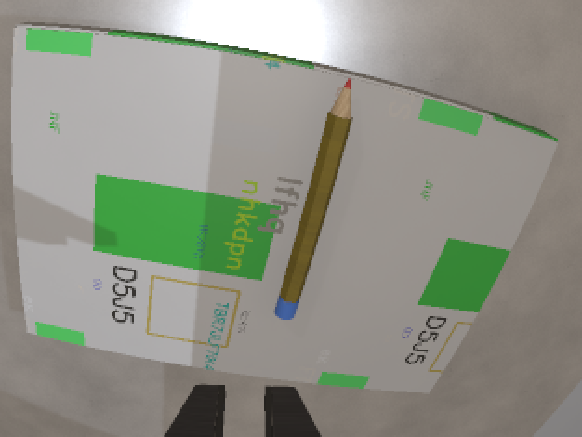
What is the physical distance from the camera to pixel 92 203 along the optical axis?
0.533ft

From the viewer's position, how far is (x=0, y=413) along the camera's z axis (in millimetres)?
241

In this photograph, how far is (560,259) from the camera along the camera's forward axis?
0.681ft

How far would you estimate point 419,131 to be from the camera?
0.159m

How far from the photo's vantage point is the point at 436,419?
0.260 metres

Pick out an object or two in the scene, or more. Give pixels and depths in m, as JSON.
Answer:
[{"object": "book", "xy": [218, 198], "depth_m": 0.165}, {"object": "pencil", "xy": [317, 203], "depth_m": 0.160}]

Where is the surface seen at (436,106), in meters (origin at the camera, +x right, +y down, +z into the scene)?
(0.052, -0.040, 0.155)

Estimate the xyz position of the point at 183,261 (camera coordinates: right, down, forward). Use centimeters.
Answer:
(-4.3, 1.7, 17.7)

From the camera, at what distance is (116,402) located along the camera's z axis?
0.235m

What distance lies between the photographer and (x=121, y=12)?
0.465ft

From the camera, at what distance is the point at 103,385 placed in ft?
0.747
